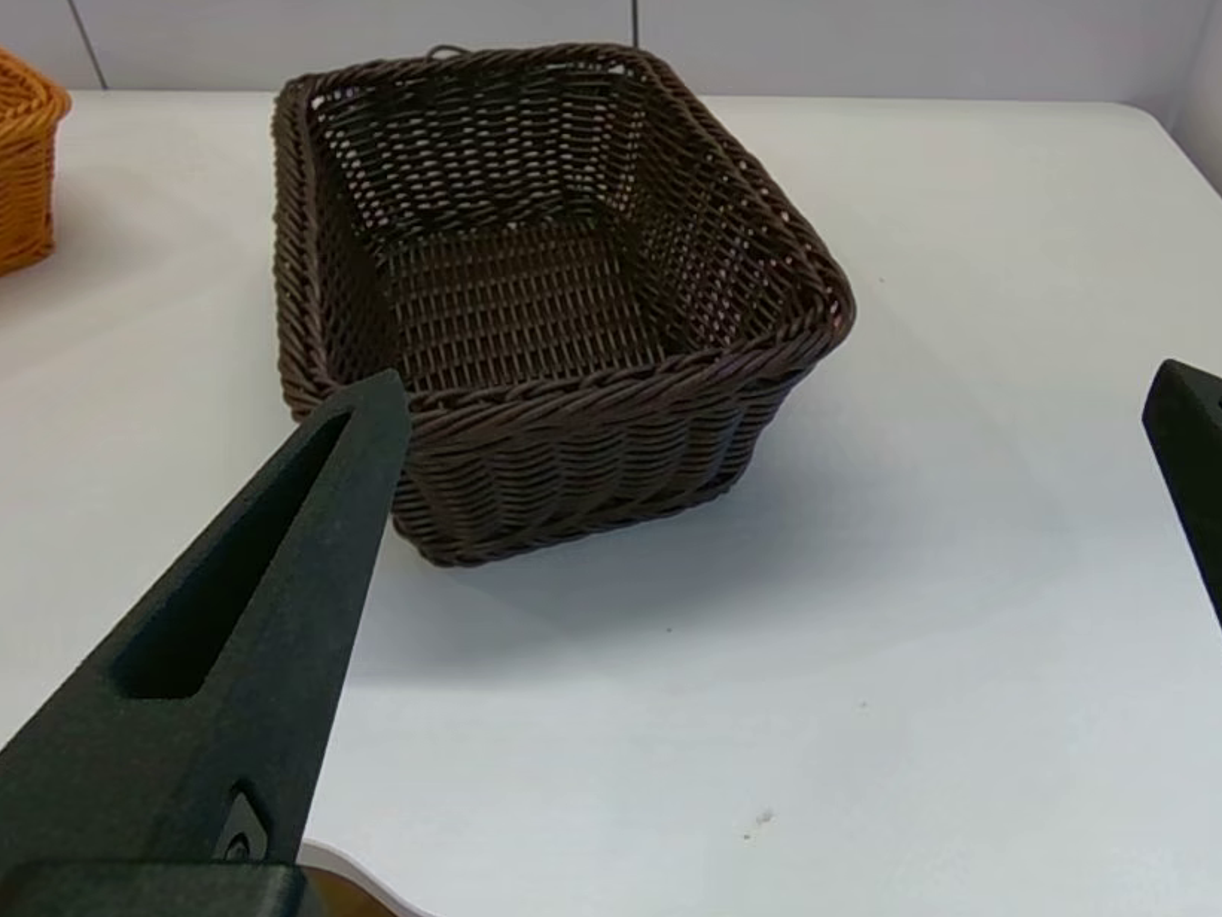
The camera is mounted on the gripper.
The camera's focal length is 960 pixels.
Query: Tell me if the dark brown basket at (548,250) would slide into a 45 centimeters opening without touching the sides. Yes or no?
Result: yes
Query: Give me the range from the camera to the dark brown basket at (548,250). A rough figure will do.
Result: roughly 54 centimeters
